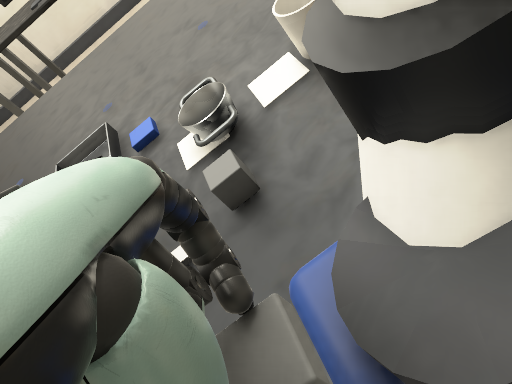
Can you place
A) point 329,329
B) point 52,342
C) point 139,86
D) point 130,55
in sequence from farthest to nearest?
point 130,55, point 139,86, point 329,329, point 52,342

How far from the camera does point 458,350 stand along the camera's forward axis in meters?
0.17

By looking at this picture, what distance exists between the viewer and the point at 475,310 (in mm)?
174

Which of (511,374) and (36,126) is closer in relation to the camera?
(511,374)

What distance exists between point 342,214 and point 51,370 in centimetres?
46.4

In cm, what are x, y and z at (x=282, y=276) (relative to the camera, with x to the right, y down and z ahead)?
(2.9, 9.4, 51.0)

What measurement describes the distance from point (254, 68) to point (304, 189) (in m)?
0.34

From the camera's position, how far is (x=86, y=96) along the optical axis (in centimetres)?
125.5

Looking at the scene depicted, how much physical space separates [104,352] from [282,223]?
47.7 cm

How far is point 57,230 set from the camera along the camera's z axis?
81mm

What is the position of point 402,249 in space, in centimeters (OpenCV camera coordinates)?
(6.6, 2.6, 20.6)

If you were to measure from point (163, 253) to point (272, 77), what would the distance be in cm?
63.7

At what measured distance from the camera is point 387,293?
19.8cm

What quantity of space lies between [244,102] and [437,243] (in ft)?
1.99

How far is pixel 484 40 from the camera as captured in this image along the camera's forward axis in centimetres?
15.8

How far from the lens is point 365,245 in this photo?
0.717ft

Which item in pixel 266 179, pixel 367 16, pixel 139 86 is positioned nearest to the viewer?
pixel 367 16

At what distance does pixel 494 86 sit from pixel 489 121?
16 mm

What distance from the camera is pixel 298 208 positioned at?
55.6cm

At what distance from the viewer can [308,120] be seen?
645mm

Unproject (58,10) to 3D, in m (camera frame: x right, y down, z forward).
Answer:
(-1.937, -1.780, 4.501)

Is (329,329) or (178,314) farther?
(329,329)

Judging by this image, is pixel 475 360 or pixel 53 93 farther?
pixel 53 93
